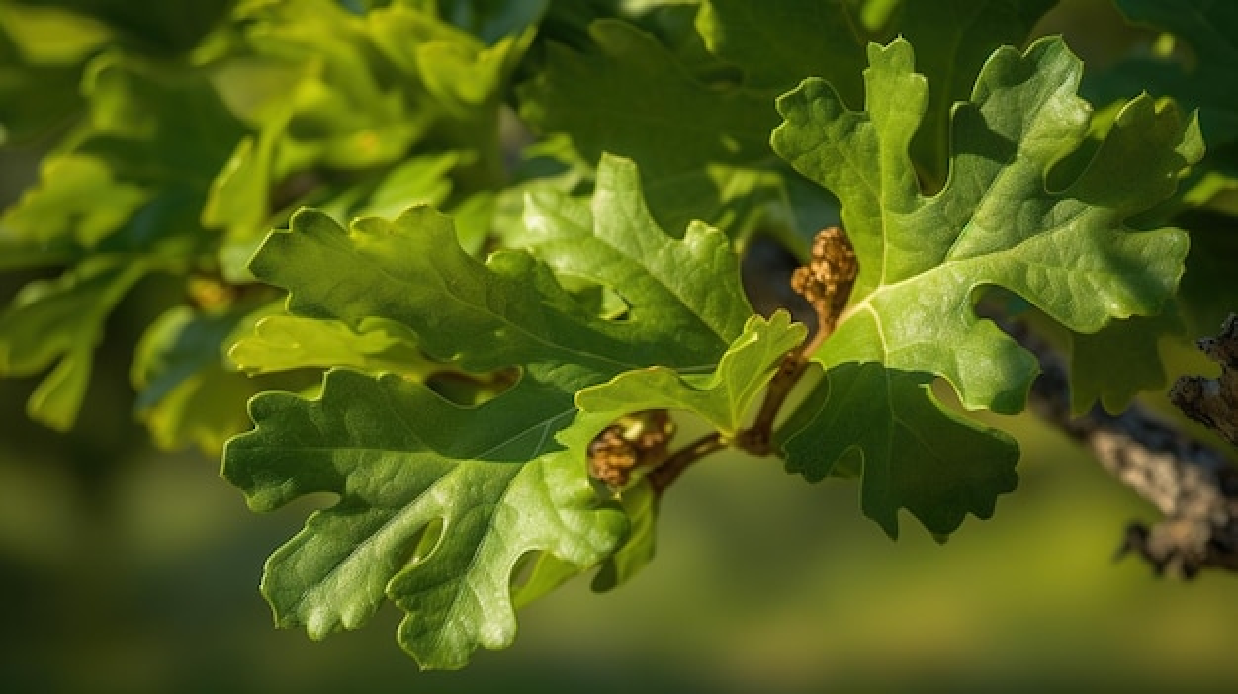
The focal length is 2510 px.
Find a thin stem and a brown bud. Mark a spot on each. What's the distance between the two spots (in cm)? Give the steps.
Thin stem: at (683, 461), depth ~ 32.4 cm
Brown bud: at (827, 277), depth ~ 30.6 cm
Gap in the image plane ~ 2.9 cm
Depth gap = 32.4 - 30.6 = 1.8 cm
Distance = sqrt(gap in the image plane**2 + depth gap**2) = sqrt(2.9**2 + 1.8**2) = 3.4 cm
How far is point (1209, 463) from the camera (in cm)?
36.7
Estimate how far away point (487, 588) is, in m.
0.283
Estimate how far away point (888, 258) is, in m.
0.293
